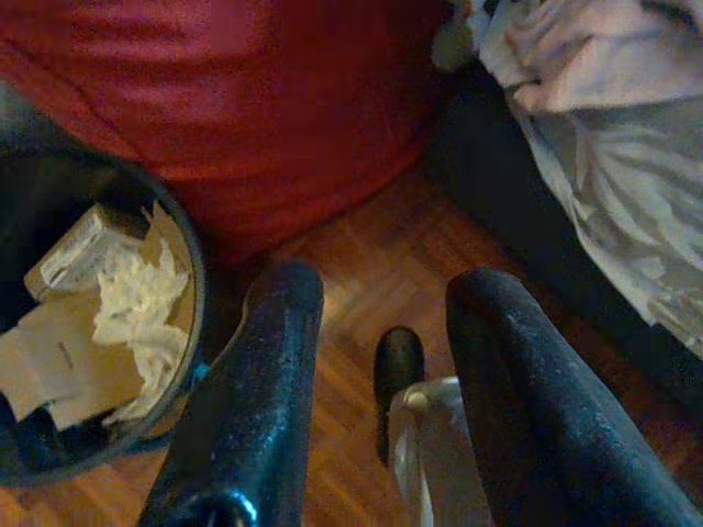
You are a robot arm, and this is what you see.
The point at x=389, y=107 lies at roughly 54 centimeters from the camera.
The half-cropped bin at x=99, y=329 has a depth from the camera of 52 centimeters.
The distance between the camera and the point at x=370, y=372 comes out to 64 centimeters.
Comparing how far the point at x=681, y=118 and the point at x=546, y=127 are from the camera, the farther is the point at x=546, y=127.
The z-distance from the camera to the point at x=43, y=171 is 45 centimeters.
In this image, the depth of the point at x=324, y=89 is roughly 42 centimeters.
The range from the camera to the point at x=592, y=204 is 41 centimeters.
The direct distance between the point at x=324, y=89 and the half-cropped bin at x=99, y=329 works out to 38 centimeters.
